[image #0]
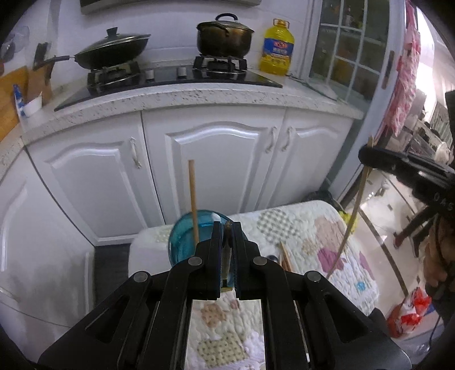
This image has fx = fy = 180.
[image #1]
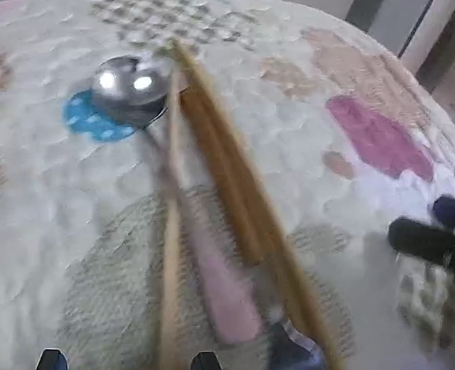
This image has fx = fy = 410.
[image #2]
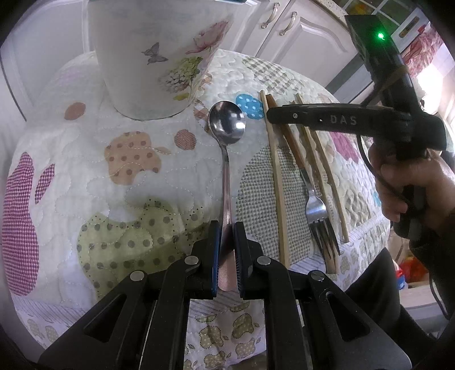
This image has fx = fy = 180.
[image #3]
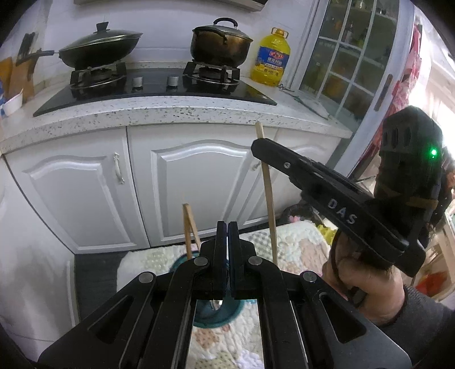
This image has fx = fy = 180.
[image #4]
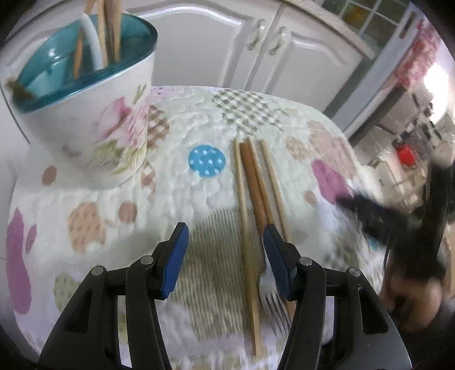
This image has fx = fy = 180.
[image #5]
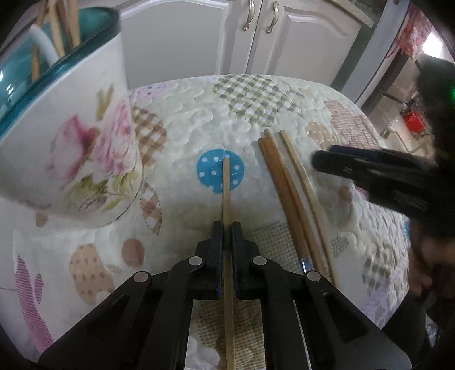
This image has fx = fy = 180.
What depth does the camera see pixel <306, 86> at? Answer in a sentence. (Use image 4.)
The z-distance from the camera to pixel <306, 86> is 56.1 cm.

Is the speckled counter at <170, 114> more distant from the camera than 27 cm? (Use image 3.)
yes

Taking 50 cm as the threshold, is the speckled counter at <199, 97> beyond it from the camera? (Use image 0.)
no

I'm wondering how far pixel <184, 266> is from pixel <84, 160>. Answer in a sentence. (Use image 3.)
The segment joining pixel <84, 160> and pixel <184, 266> has a length of 46.2 cm.

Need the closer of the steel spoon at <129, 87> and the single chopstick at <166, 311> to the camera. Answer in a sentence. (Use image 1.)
Out of the steel spoon at <129, 87> and the single chopstick at <166, 311>, closest to the camera is the single chopstick.

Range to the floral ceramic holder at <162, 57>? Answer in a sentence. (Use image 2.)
The distance from the camera to the floral ceramic holder at <162, 57> is 8.1 cm.

